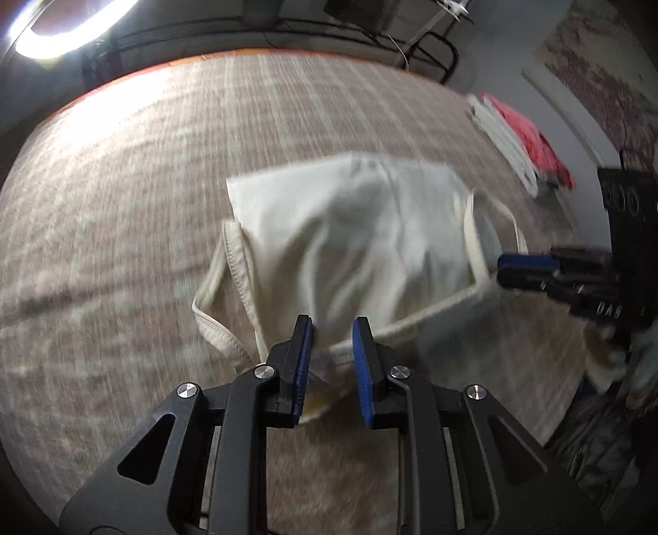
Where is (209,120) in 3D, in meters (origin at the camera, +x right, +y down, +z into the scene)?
(-0.115, -0.135, 0.196)

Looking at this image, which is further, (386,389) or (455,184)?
(455,184)

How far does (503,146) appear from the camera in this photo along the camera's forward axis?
1.135 ft

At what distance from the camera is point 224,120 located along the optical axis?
0.20 m

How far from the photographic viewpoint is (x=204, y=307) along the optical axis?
131 mm

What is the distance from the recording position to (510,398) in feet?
0.53

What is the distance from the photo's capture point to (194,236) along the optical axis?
0.15 metres

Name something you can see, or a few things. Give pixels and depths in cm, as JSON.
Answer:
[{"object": "small garment", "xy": [353, 243], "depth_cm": 15.7}, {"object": "folded clothes", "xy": [522, 139], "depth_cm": 31.9}]

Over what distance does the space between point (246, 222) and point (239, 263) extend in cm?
2.9

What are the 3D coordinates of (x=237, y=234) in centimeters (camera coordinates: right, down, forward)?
(-5.5, -1.6, 14.4)

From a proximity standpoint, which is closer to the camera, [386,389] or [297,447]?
[386,389]

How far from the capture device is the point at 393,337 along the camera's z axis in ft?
0.46

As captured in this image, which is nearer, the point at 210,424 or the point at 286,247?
the point at 210,424

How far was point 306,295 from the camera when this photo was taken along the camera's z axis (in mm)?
139

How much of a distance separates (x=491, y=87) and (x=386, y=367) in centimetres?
157.9

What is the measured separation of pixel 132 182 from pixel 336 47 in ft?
4.62

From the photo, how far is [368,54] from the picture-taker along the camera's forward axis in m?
1.09

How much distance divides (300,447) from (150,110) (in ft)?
1.09
